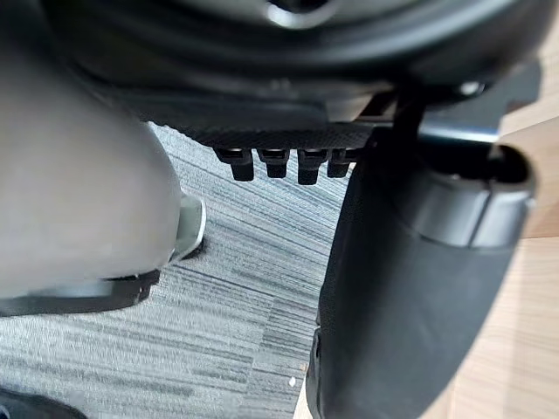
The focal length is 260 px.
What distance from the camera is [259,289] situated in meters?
0.526

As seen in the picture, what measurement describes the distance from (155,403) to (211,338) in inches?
5.12

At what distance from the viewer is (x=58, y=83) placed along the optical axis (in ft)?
0.232

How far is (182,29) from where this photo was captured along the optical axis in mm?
40

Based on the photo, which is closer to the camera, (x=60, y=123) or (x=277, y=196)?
(x=60, y=123)

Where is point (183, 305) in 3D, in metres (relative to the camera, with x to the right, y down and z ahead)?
(-0.192, 0.149, 0.465)

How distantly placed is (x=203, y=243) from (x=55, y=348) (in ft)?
0.862

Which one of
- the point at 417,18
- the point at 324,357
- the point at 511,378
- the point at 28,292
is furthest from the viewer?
the point at 511,378

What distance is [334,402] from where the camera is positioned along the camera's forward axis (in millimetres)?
63

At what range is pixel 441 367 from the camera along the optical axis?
0.172ft

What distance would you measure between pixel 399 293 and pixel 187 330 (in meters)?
0.499

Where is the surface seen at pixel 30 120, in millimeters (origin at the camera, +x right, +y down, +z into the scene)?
(-68, -27, 67)

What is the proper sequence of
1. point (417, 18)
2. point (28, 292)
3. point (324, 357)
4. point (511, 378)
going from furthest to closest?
1. point (511, 378)
2. point (28, 292)
3. point (324, 357)
4. point (417, 18)

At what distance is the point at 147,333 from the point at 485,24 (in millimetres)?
531

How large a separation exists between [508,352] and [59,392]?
31.49 inches

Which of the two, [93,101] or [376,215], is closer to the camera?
[376,215]

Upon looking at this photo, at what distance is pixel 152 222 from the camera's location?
0.127 metres

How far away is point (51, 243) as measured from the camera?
0.084 m

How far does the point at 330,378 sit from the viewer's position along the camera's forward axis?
6.2 cm

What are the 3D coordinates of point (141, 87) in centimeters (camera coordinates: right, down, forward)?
(-2.8, -2.5, 4.9)

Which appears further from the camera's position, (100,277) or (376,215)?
(100,277)

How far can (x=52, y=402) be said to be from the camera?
374 millimetres

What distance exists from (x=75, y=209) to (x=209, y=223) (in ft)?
1.364
